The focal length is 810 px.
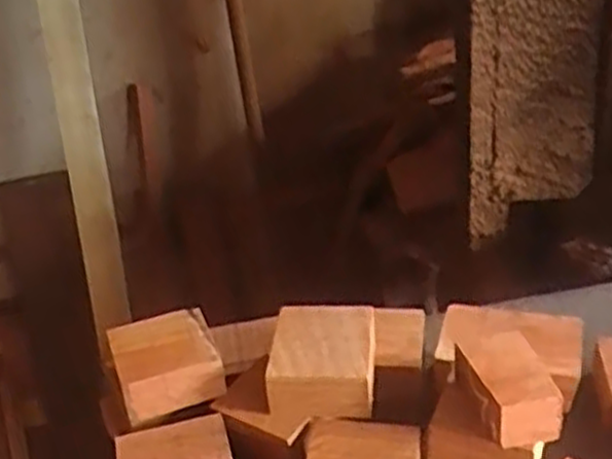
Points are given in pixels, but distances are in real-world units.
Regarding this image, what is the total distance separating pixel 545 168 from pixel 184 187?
73.0cm

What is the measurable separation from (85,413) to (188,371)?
1.095 meters

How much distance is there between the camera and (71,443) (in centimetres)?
145.4

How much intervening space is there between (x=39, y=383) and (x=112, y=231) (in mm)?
500

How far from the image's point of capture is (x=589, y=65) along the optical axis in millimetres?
775

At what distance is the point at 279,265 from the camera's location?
152.6cm

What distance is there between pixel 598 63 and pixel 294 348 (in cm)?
48.9

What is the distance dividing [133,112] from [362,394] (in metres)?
1.050

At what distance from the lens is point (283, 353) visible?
0.441 metres

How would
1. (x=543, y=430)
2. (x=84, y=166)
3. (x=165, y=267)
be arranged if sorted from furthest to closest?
(x=165, y=267)
(x=84, y=166)
(x=543, y=430)

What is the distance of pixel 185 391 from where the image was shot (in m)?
0.448

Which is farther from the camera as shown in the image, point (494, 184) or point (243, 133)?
point (243, 133)

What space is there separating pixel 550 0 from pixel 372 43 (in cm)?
58.3

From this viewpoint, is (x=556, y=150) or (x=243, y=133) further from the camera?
(x=243, y=133)

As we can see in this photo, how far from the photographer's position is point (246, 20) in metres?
1.224

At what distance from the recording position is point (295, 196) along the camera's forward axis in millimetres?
1436

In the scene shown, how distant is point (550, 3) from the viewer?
74.1cm

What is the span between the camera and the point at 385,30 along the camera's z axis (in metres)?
1.273

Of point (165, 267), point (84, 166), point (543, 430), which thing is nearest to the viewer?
point (543, 430)

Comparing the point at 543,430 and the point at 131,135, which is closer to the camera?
the point at 543,430

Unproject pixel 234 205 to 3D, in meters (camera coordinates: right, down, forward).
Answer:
(-0.129, -0.043, 1.451)

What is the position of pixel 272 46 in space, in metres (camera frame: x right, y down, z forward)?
(-0.052, -0.282, 1.253)

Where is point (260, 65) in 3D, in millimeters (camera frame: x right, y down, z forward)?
(-71, -258, 1278)
